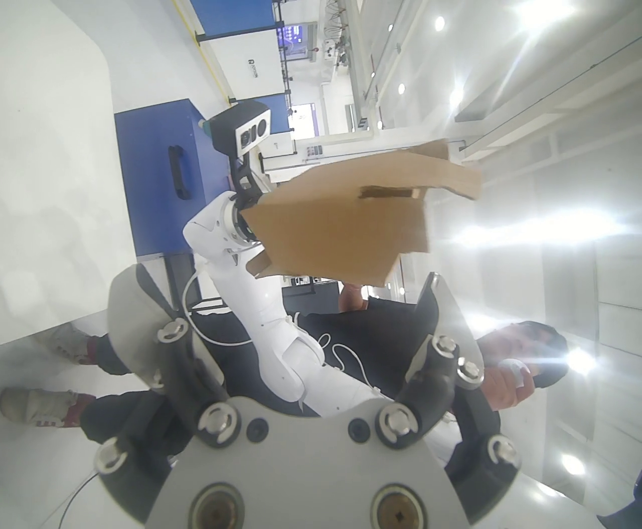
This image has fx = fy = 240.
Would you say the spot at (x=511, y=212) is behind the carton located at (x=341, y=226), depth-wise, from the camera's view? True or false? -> True
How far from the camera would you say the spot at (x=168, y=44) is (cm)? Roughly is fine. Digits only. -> 223
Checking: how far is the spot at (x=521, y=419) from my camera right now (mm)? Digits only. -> 4167
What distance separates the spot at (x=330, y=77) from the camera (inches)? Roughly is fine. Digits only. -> 247
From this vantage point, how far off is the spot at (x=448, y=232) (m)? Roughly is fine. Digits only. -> 6.47
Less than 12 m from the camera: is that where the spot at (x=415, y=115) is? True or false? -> True
